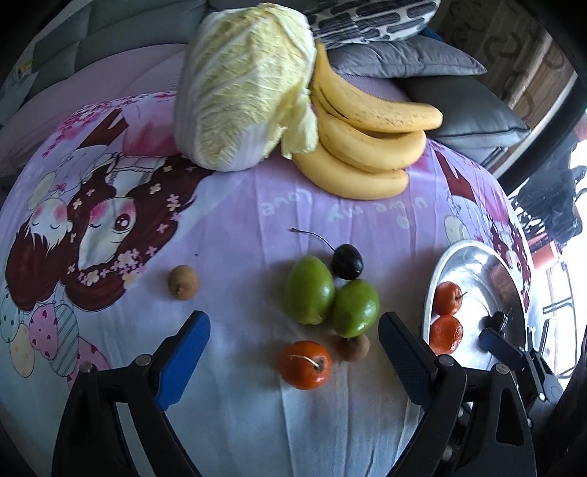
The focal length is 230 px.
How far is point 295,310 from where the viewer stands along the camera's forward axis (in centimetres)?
15.9

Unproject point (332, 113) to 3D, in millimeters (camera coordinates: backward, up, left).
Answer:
(-183, 132, -39)

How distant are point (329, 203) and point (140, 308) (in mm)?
206

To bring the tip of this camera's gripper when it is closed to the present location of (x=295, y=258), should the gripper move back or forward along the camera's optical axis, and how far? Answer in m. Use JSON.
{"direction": "forward", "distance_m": 0.063}

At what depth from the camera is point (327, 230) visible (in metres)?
0.213

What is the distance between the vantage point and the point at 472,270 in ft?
0.737

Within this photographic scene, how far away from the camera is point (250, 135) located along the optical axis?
6.31 inches

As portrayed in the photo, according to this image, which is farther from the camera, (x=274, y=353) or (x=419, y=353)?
(x=274, y=353)

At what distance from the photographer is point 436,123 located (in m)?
0.198

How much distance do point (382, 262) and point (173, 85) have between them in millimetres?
491

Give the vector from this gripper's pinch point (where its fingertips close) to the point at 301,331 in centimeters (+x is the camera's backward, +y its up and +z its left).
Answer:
(-4.0, -2.8, -0.7)

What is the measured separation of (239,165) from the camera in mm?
202

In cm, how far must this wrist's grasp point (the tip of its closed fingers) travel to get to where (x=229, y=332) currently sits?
6.2

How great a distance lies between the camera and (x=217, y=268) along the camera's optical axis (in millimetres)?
178

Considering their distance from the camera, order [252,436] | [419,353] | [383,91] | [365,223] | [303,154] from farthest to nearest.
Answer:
1. [383,91]
2. [365,223]
3. [303,154]
4. [252,436]
5. [419,353]

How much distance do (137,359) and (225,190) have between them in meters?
0.177

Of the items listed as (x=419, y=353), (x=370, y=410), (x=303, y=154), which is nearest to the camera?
(x=419, y=353)

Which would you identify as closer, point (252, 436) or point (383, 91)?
point (252, 436)

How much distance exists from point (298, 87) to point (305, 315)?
6.53 inches

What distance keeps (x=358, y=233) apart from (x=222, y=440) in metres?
0.225

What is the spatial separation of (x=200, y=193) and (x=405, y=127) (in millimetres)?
226

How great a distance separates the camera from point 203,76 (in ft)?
0.356

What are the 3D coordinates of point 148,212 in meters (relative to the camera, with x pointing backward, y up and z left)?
(-0.186, 0.039, 0.141)

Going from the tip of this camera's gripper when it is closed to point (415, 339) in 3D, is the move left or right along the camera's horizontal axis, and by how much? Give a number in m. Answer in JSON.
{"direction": "right", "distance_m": 0.053}

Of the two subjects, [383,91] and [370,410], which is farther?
[383,91]

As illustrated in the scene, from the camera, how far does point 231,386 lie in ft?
0.468

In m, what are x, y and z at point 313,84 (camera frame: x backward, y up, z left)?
(-0.163, 0.153, -0.019)
